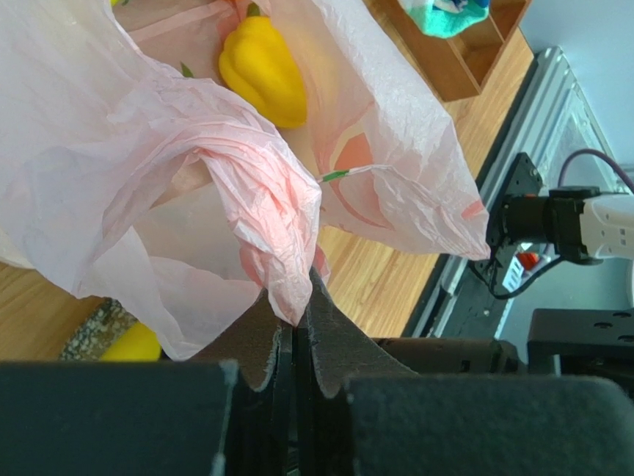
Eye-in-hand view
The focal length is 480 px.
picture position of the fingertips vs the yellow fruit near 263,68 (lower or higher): lower
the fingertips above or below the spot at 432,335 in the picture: above
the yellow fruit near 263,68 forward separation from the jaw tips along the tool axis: 25 centimeters
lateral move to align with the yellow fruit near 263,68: left: 3 centimeters
